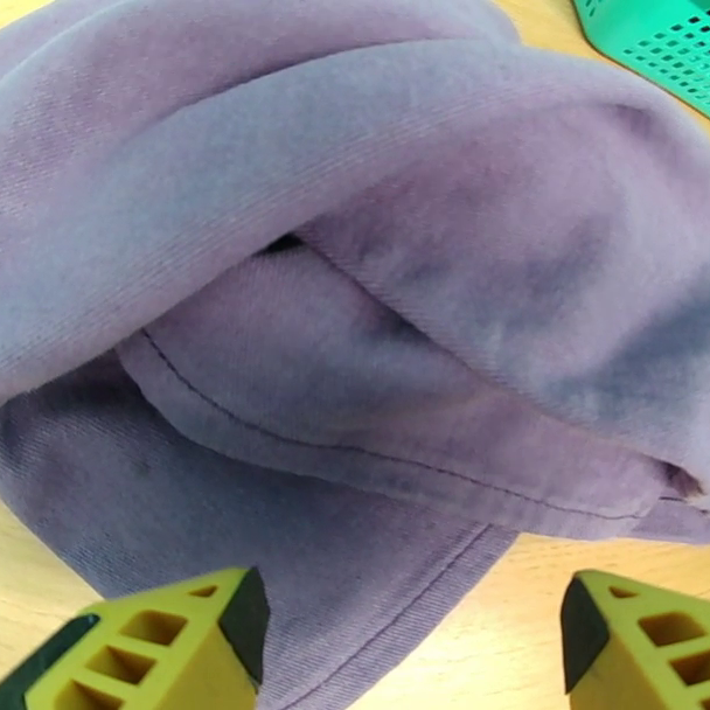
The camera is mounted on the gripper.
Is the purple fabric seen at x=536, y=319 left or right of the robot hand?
right
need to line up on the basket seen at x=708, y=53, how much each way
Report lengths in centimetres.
right 17.4, up 15.2
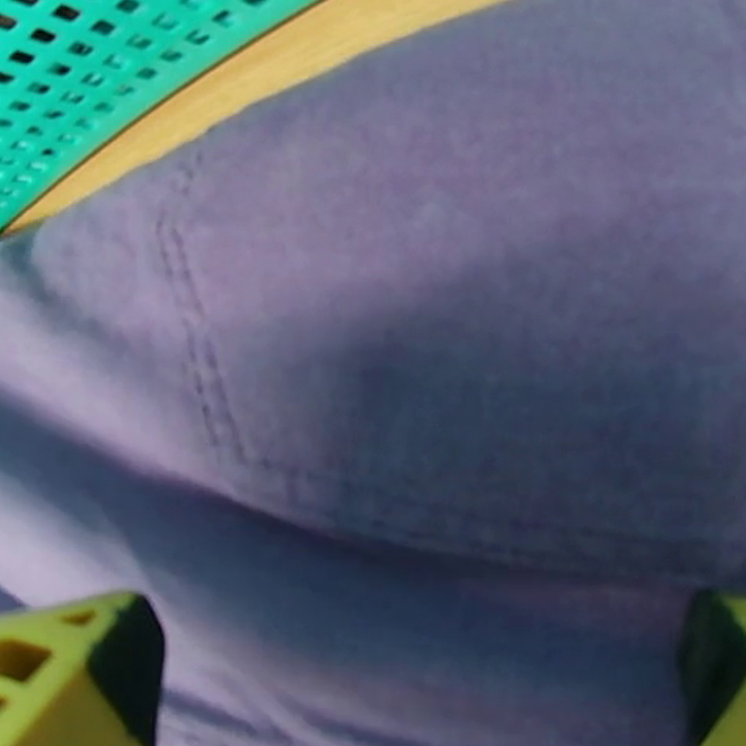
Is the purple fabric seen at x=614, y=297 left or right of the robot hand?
right
